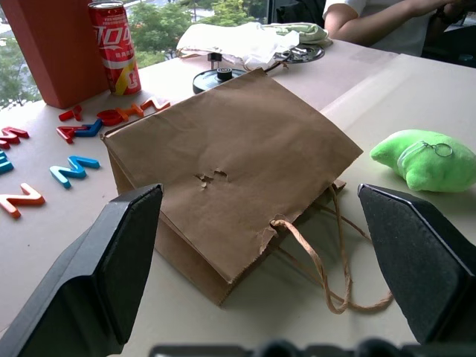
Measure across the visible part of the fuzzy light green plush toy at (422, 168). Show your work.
Actual size ≈ 6.0 cm
Edges: (422, 190), (424, 131)
Size in pixels = √((424 − 422)² + (190 − 131)²) = 59 px
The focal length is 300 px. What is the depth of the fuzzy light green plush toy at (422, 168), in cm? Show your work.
Distance from the camera = focal length × actual size ÷ size in pixels = 300 × 6.0 ÷ 59 = 30.5 cm
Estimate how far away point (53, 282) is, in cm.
5.9
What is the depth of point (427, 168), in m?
0.28
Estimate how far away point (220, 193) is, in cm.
21.9
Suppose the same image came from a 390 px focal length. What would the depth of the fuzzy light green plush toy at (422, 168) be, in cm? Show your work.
Distance from the camera = focal length × actual size ÷ size in pixels = 390 × 6.0 ÷ 59 = 39.7 cm
